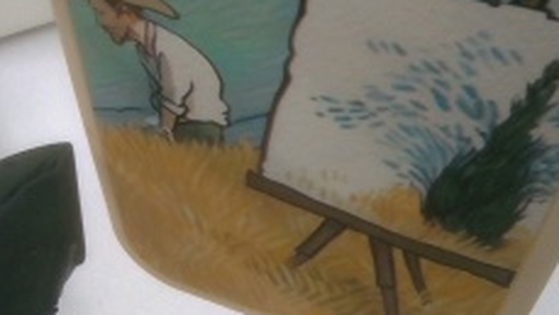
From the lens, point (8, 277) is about 0.070 meters away.
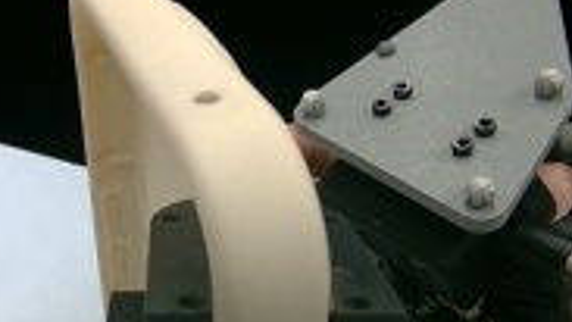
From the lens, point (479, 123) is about 0.161 meters away.
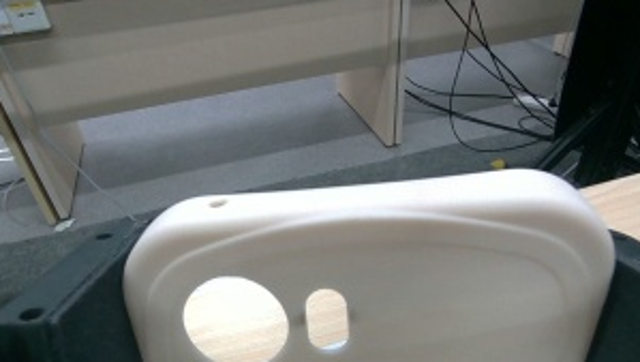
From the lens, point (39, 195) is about 1.497 meters away.
